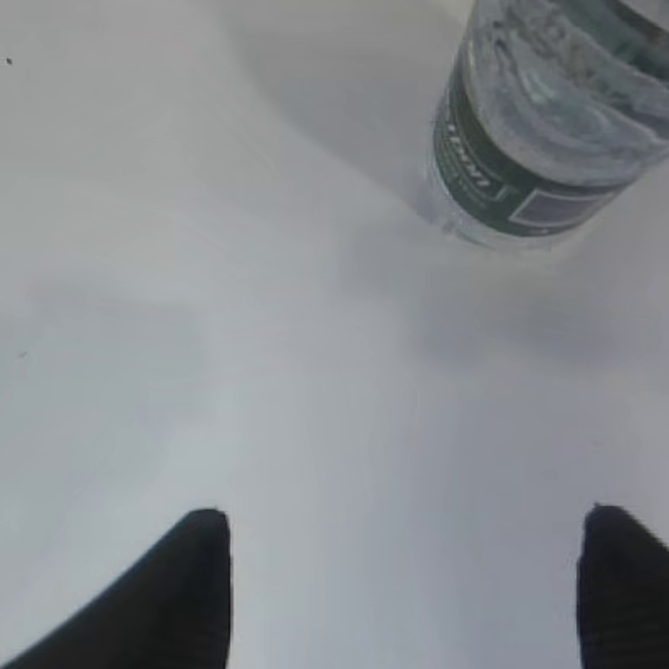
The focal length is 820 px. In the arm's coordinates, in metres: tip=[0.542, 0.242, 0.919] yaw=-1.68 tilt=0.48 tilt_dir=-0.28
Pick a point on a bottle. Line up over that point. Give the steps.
Bottle: at (585, 78)
Going straight down, the gripper lands at: (361, 495)
Gap right in the picture ≈ 0.035 m
Gap up in the picture ≈ 0.085 m
Picture right, in the arm's axes = (cos(yaw), sin(yaw)) = (cos(-1.68), sin(-1.68)) = (-0.109, -0.994)
Picture up, in the arm's axes = (-sin(yaw), cos(yaw)) = (0.994, -0.109)
Move = gap right × picture right + gap up × picture up = 0.035 × (-0.109, -0.994) + 0.085 × (0.994, -0.109) = (0.081, -0.044) m
Goal = tip + move = (0.542, 0.242) + (0.081, -0.044) = (0.623, 0.198) m
Distance to move = √(0.081² + (-0.044)²) = 0.092 m
Already lined up (within 0.02 m)? 0.092 ≥ 0.02, so no
